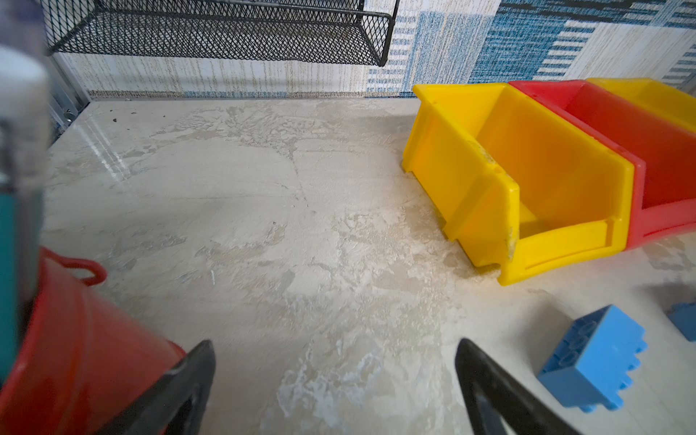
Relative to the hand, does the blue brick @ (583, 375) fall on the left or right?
right

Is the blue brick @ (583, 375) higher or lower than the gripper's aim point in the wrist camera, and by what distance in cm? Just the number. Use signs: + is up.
-5.5

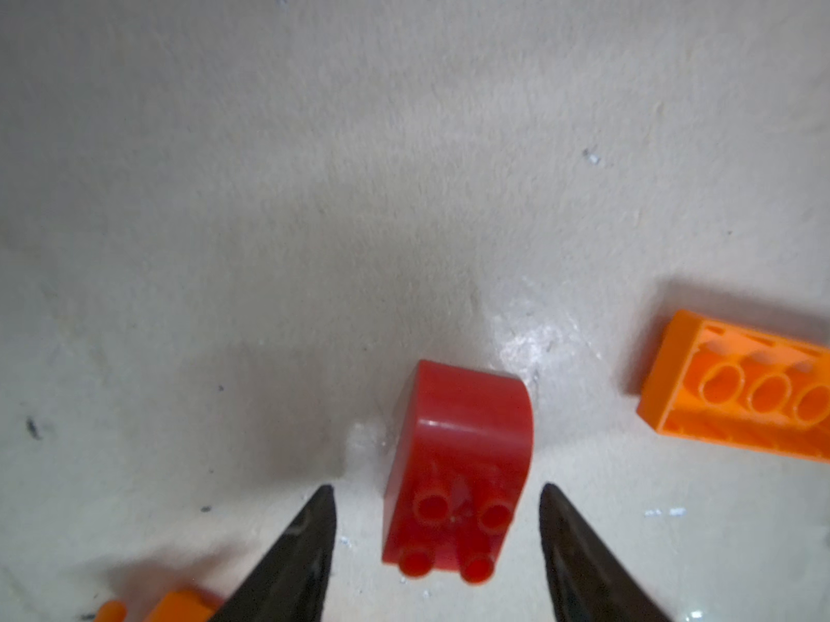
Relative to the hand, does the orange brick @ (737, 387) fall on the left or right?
right

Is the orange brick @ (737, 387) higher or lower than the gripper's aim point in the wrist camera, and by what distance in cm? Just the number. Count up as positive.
+2.5

